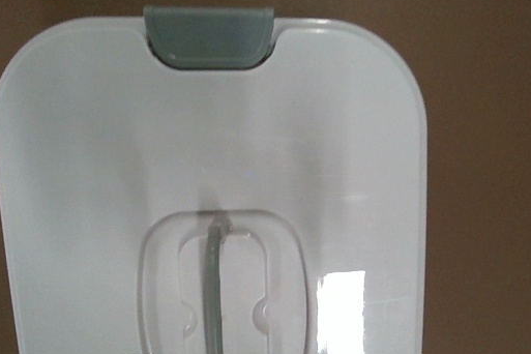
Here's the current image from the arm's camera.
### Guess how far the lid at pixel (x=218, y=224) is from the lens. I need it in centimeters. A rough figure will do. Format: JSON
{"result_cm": 22}

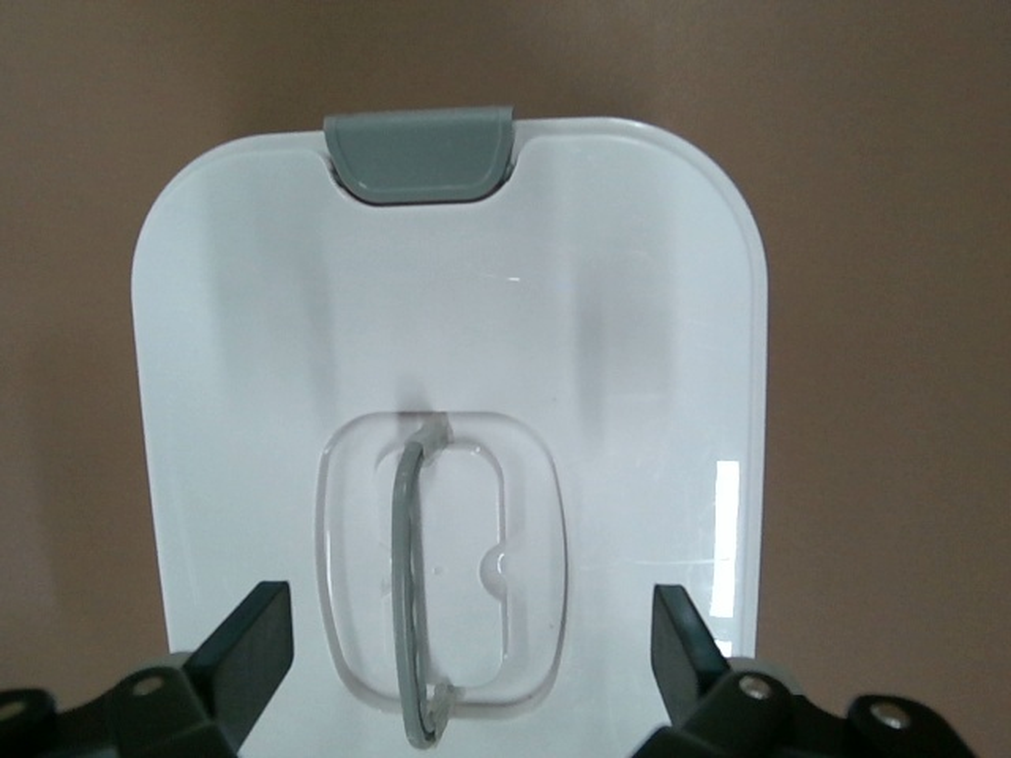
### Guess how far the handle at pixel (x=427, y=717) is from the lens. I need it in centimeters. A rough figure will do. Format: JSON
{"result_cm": 22}

